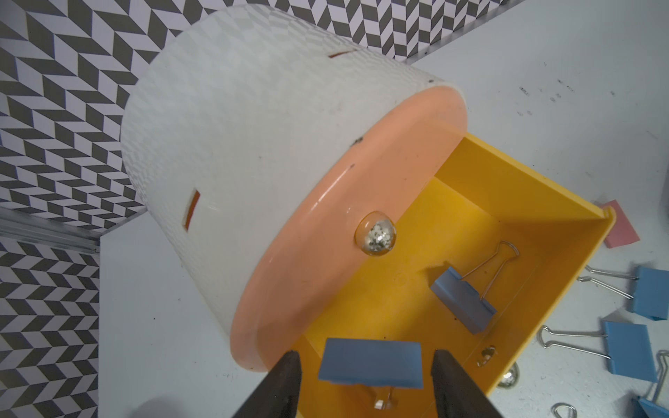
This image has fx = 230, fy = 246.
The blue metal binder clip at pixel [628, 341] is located 33.5 cm from the end effector's fingertips.
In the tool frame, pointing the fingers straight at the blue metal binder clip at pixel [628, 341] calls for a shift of 29.1 cm right and 12.7 cm down.
